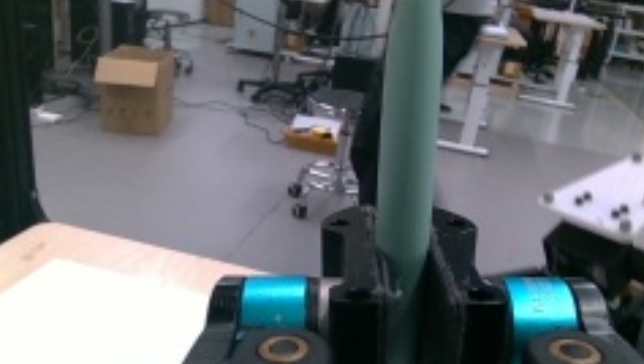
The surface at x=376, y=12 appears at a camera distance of 3.65 m.
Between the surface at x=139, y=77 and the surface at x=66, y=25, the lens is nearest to the surface at x=139, y=77.
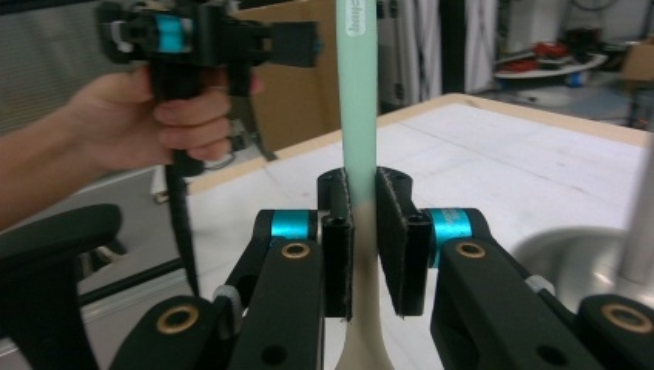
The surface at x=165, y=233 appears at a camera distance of 1.70 m.
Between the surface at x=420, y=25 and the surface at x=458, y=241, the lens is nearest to the surface at x=458, y=241.
